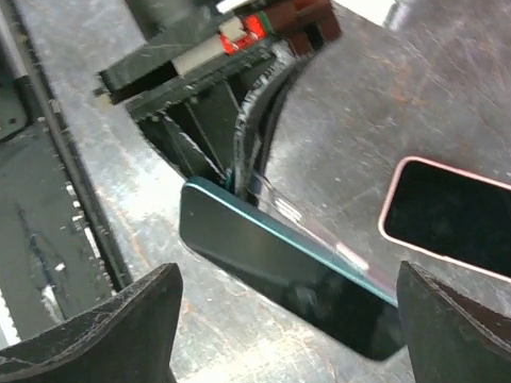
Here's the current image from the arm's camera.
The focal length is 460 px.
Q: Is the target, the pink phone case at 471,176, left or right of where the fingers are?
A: right
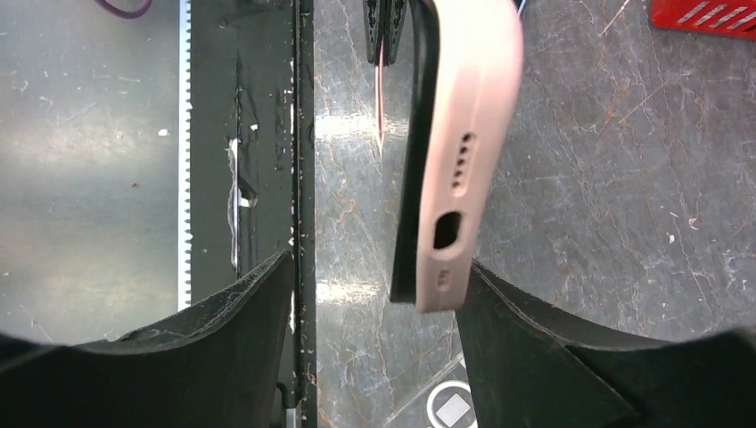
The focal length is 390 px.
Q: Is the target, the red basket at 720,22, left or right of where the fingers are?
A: right
